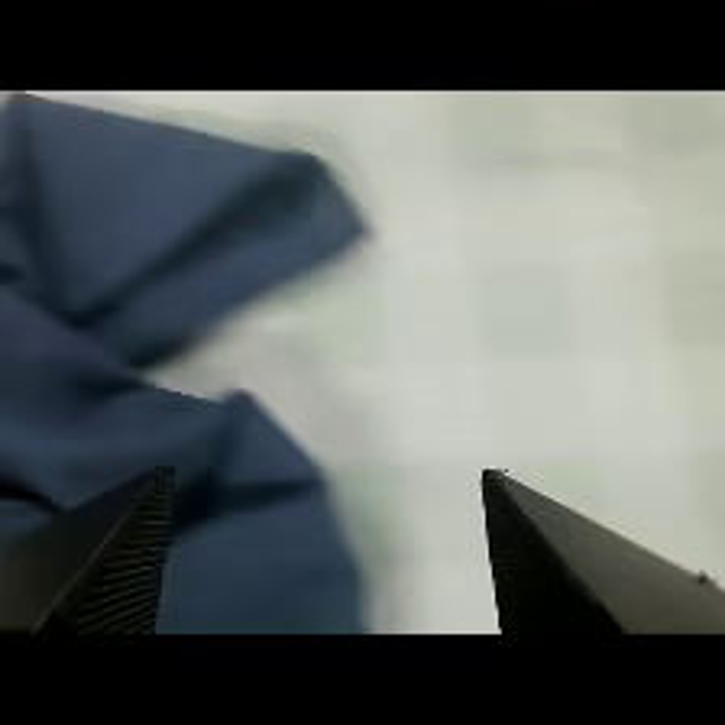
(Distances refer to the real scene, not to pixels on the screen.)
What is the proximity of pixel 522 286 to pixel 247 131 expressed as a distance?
0.133 metres

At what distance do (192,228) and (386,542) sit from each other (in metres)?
0.146

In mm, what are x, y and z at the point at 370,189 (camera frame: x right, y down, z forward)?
(14, -78, 325)

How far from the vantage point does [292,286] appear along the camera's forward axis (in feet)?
1.056

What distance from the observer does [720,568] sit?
0.303m

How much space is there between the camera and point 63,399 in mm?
286

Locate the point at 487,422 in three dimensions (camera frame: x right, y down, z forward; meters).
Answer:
(0.060, 0.019, 0.314)

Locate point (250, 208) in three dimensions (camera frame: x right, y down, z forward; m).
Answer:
(-0.035, -0.067, 0.312)

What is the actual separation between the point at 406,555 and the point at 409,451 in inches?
1.62

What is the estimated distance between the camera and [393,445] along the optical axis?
31.5 cm

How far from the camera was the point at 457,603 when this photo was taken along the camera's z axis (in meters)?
0.306

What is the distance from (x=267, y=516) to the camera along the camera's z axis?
276 mm

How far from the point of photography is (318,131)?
0.329 meters

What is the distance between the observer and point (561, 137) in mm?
324

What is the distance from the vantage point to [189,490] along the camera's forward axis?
0.281m

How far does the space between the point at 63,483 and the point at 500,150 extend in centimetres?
21.8

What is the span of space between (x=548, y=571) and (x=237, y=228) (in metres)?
0.243

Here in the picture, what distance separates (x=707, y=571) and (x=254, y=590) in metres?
0.176
